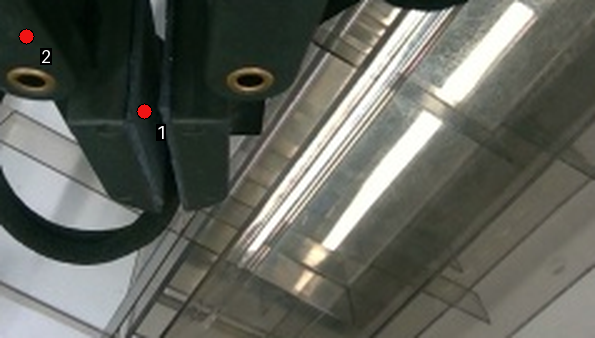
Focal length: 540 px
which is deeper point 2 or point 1 point 1
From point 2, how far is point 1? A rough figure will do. about 0.03 m
